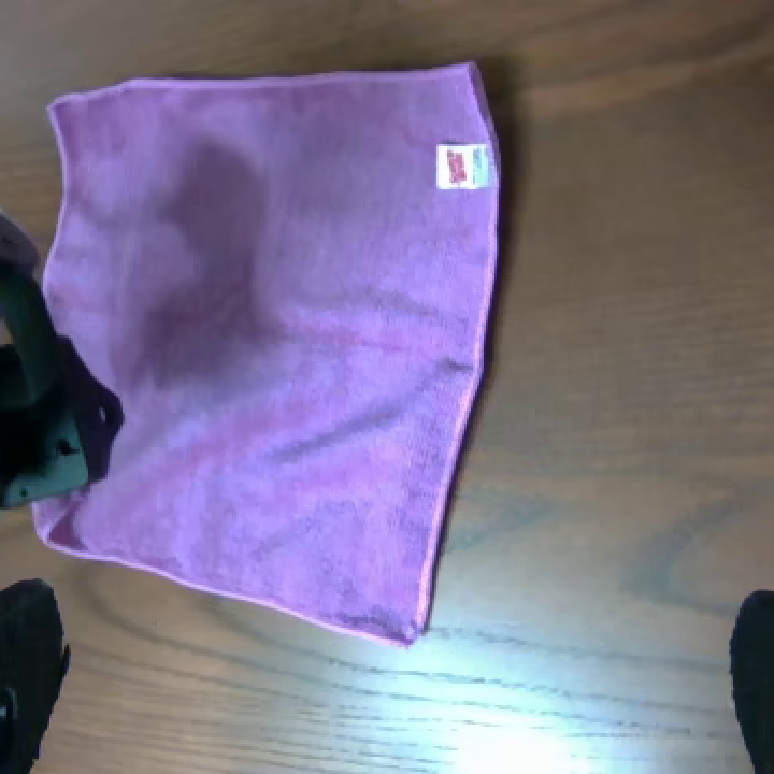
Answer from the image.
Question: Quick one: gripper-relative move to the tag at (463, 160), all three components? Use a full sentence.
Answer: The three-part move needed to put the fingertips on the tag at (463, 160) is 1.3 inches right, 1.1 inches up and 11.4 inches forward.

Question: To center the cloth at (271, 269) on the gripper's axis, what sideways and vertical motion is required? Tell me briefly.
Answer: The gripper should go 2.7 inches left and 1.3 inches down.

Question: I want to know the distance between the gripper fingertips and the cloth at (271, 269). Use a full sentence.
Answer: Measured at the fingertips, my distance to the cloth at (271, 269) is 12.5 inches.

